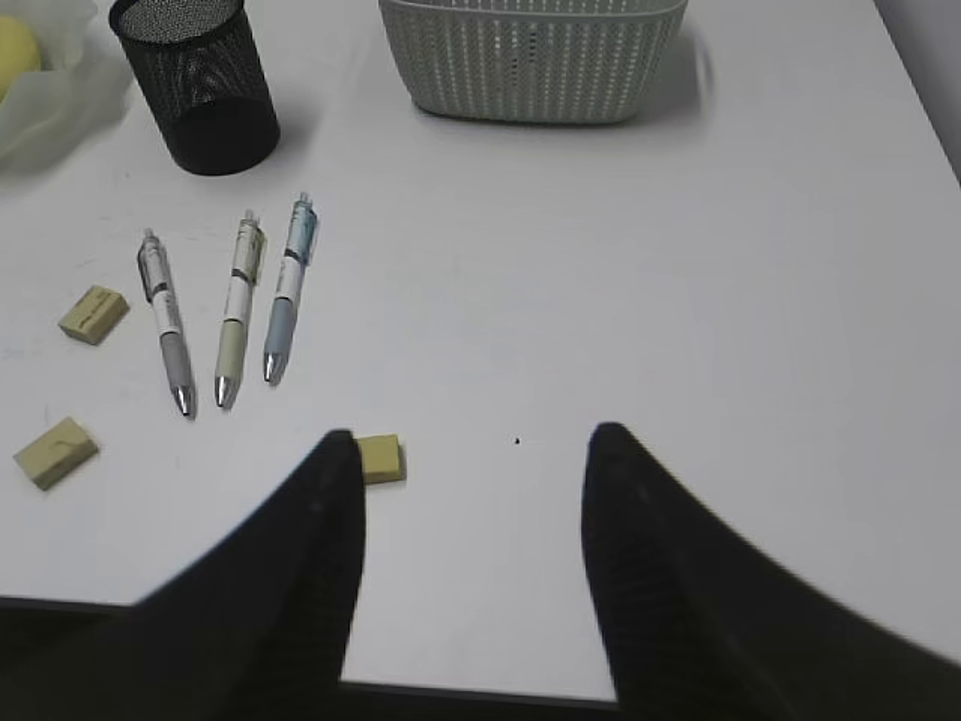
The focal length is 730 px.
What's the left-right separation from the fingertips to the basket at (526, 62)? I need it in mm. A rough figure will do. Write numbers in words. Right by forty millimetres.
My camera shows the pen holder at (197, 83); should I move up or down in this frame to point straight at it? Up.
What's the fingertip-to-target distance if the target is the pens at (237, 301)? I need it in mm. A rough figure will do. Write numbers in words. Three hundred forty-five millimetres.
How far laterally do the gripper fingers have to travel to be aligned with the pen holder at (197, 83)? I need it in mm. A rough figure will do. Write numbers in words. Left by one hundred sixty-four millimetres.
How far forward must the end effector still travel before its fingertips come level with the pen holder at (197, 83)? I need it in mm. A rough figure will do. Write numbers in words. Three hundred eighty-three millimetres.
